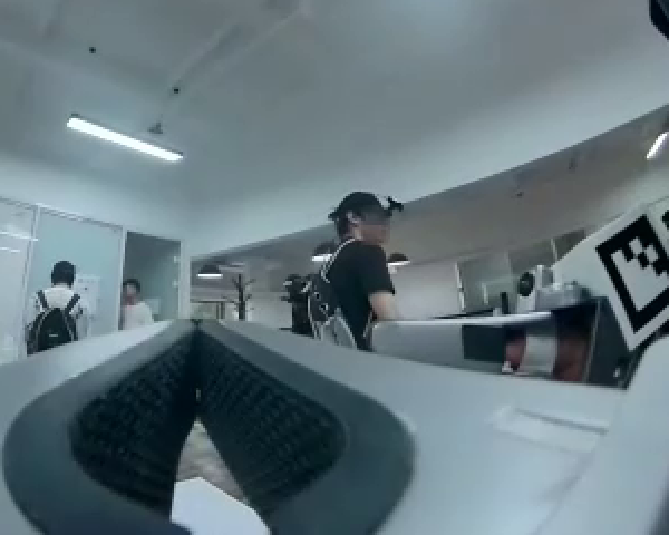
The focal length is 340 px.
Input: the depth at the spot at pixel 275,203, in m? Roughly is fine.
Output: 4.2 meters
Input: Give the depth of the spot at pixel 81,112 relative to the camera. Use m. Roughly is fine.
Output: 3.0 meters
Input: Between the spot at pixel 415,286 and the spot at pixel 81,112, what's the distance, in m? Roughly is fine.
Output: 5.6 meters
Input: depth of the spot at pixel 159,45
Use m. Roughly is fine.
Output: 2.5 meters
